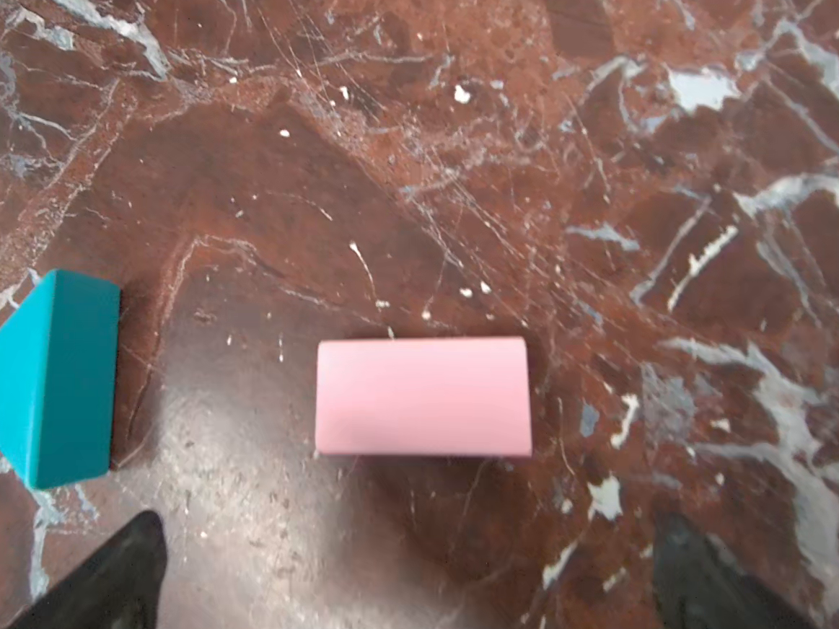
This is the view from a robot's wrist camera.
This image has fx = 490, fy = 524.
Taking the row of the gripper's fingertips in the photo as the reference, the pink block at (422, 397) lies above it.
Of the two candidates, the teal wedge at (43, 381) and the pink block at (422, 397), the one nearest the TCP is the pink block.
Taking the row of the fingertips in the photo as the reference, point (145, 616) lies below it.
